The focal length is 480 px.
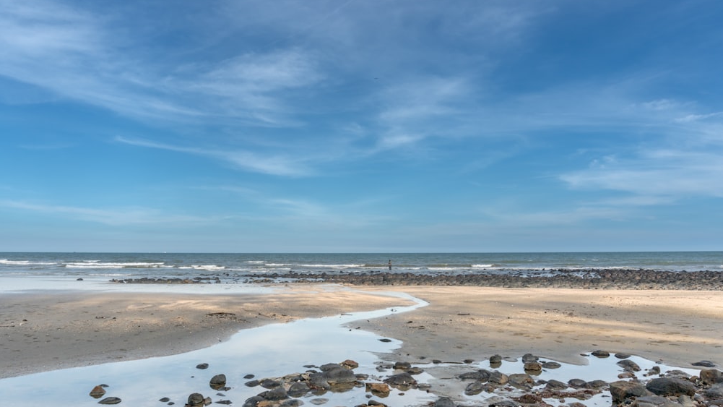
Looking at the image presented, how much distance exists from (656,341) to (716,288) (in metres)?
22.4

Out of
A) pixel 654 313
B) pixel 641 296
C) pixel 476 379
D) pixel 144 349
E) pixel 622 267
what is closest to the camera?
pixel 476 379

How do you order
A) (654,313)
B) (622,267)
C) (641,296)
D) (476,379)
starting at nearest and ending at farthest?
(476,379)
(654,313)
(641,296)
(622,267)

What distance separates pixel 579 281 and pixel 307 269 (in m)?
32.8

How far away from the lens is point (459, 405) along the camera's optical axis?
674 centimetres

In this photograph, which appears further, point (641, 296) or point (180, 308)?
point (641, 296)

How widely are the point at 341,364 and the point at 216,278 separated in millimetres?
33249

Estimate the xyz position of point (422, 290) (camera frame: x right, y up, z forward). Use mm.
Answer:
(3458, -4949, 27293)

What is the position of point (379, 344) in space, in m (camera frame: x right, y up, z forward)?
(0.42, -3.28, 11.25)

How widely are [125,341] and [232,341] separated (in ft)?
8.18

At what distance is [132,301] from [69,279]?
21.6m

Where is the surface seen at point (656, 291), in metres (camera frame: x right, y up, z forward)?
(16.09, -4.82, 26.56)

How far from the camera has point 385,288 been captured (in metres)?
29.9

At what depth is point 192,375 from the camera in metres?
8.50

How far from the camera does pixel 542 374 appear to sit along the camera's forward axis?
28.3ft

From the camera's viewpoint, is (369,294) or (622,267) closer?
(369,294)

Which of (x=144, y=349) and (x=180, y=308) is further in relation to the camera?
(x=180, y=308)

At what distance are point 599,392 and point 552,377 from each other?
0.97 meters

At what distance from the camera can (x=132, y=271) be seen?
168 feet

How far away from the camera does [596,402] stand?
713cm

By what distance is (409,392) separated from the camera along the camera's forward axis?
756cm

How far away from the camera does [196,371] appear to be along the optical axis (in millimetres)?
8747

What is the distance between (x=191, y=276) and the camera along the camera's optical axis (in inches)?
1740
